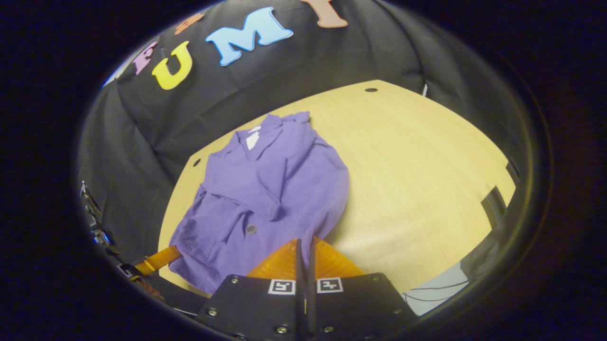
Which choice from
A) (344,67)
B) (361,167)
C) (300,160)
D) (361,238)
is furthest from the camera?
(344,67)

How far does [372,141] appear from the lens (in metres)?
0.293

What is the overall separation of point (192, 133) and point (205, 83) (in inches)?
13.05

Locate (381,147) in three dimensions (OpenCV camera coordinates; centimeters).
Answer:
(15.3, -6.1, 27.4)

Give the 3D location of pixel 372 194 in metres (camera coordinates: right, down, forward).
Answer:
(0.105, 0.036, 0.219)

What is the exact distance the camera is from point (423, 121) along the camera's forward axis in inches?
10.79

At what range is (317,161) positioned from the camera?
1.000 ft

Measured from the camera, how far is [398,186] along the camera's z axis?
0.209m

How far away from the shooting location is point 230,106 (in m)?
0.584

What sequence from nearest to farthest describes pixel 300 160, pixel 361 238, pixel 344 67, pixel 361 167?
1. pixel 361 238
2. pixel 361 167
3. pixel 300 160
4. pixel 344 67

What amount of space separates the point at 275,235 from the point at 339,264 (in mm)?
149

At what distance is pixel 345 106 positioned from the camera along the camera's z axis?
0.432m

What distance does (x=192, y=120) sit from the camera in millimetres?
591

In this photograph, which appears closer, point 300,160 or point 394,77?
point 300,160

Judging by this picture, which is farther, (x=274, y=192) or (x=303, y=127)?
(x=303, y=127)

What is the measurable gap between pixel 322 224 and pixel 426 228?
0.494 feet

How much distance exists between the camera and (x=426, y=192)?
0.181 m

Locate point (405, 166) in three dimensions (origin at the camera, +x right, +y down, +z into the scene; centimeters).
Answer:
(17.7, -1.6, 22.6)

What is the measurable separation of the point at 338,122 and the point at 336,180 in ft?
0.714

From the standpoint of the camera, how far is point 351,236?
189 millimetres

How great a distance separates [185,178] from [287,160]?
0.516 meters

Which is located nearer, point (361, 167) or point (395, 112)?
point (361, 167)

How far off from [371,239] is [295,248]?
11.2 cm
